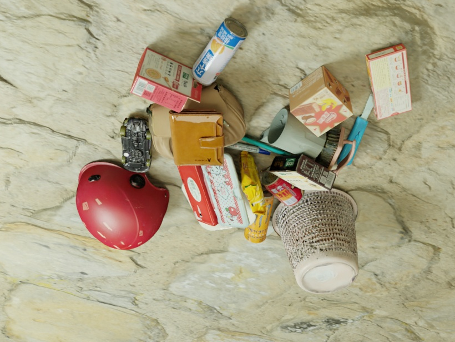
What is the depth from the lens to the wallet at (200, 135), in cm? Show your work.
Edges: (171, 139), (224, 139)
True span across the line of sight ≈ 10.8 cm
Apparent span = 224 - 171 = 53 px
Focal length ≈ 510 px
Distance from the camera = focal length * true span / apparent span = 510 * 10.8 / 53 = 103.9 cm
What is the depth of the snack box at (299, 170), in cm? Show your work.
Edges: (274, 156), (331, 187)
True span across the line of sight ≈ 14.4 cm
Apparent span = sqrt((331 - 274)^2 + (187 - 156)^2) = 65 px
Distance from the camera = focal length * true span / apparent span = 510 * 14.4 / 65 = 113.0 cm
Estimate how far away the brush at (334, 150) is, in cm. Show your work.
Edges: (346, 128), (324, 166)
True span across the line of sight ≈ 10.0 cm
Apparent span = sqrt((346 - 324)^2 + (166 - 128)^2) = 44 px
Distance from the camera = focal length * true span / apparent span = 510 * 10.0 / 44 = 115.9 cm
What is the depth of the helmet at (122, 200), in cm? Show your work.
Edges: (75, 203), (168, 203)
True span across the line of sight ≈ 22.5 cm
Apparent span = 168 - 75 = 93 px
Distance from the camera = focal length * true span / apparent span = 510 * 22.5 / 93 = 123.4 cm
